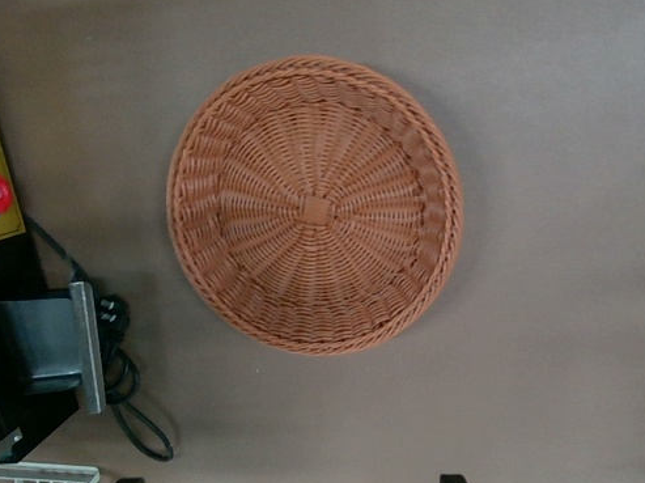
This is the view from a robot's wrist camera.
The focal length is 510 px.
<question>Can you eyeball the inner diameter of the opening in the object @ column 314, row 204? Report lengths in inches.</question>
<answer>roughly 10.7 inches</answer>
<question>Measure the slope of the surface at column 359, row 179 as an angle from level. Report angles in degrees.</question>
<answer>roughly 1 deg</answer>
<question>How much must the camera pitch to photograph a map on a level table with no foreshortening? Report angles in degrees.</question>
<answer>roughly 16 deg</answer>
